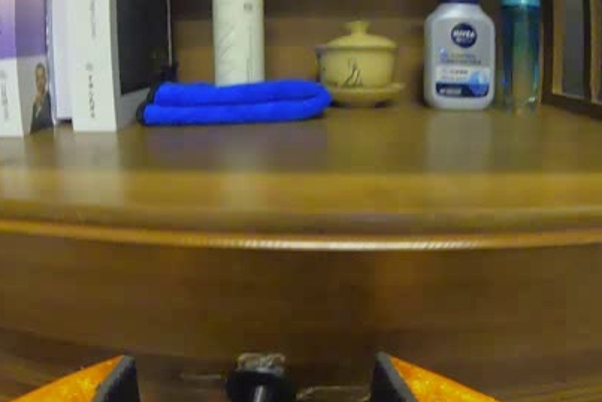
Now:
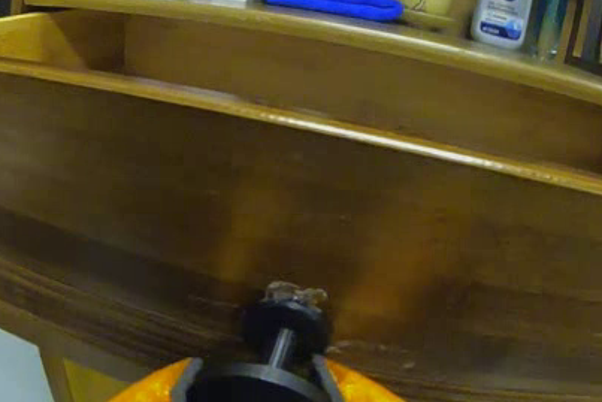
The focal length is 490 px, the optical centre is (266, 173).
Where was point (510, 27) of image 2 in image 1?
[473, 82]
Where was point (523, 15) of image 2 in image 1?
[487, 62]
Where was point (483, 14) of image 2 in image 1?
[436, 71]
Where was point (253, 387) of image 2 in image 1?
on the gripper
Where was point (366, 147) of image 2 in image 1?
moved
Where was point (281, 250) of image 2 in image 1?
moved
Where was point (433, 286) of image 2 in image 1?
moved
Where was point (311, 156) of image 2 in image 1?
moved
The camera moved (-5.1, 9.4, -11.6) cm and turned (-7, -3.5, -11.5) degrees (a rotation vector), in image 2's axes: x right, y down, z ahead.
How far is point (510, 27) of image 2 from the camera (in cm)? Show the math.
Match in image 1: (473, 82)
Lens distortion: too large to triangulate
Depth by eye ≈ 48.0 cm
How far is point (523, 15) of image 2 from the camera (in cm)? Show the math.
Match in image 1: (487, 62)
Lens distortion: too large to triangulate
Depth by eye ≈ 47.2 cm
